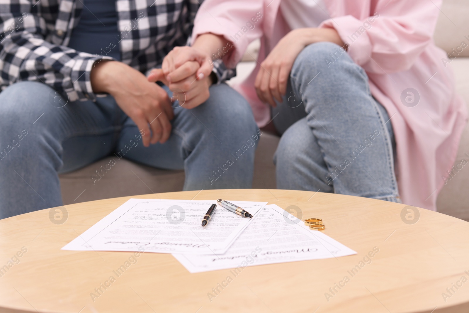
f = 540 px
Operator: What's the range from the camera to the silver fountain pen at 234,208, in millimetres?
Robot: about 764 mm
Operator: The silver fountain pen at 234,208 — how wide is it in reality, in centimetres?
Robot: about 1.1 cm
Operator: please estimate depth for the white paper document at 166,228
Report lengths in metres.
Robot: about 0.719 m
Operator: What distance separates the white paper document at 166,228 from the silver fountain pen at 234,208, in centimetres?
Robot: about 10.4 cm
